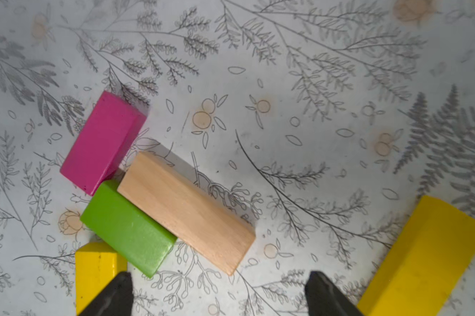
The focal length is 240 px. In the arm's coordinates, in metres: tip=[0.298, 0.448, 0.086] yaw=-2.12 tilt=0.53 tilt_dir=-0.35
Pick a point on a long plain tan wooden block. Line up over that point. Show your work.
Long plain tan wooden block: pixel (186, 211)
Going straight down, the gripper lands at: (231, 241)
Gap right in the image ≈ -0.028 m
Gap up in the image ≈ 0.016 m
Image right, in the arm's axes = (cos(yaw), sin(yaw)) = (cos(-2.12), sin(-2.12)) = (-0.522, -0.853)
Image up, in the arm's axes = (-sin(yaw), cos(yaw)) = (0.853, -0.522)
Move = gap right × image right + gap up × image up = -0.028 × (-0.522, -0.853) + 0.016 × (0.853, -0.522) = (0.028, 0.016) m
Goal = tip + move = (0.298, 0.448) + (0.028, 0.016) = (0.326, 0.464) m
Length of the move = √(0.028² + 0.016²) = 0.032 m
Lined up before the move (within 0.02 m)? 0.032 ≥ 0.02, so no
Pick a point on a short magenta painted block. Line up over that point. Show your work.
Short magenta painted block: pixel (103, 144)
Going straight down, the gripper lands at: (231, 241)
Gap right in the image ≈ -0.084 m
Gap up in the image ≈ 0.055 m
Image right, in the arm's axes = (cos(yaw), sin(yaw)) = (cos(-2.12), sin(-2.12)) = (-0.522, -0.853)
Image up, in the arm's axes = (-sin(yaw), cos(yaw)) = (0.853, -0.522)
Move = gap right × image right + gap up × image up = -0.084 × (-0.522, -0.853) + 0.055 × (0.853, -0.522) = (0.091, 0.043) m
Goal = tip + move = (0.298, 0.448) + (0.091, 0.043) = (0.389, 0.491) m
Length of the move = √(0.091² + 0.043²) = 0.101 m
Lined up before the move (within 0.02 m)? 0.101 ≥ 0.02, so no
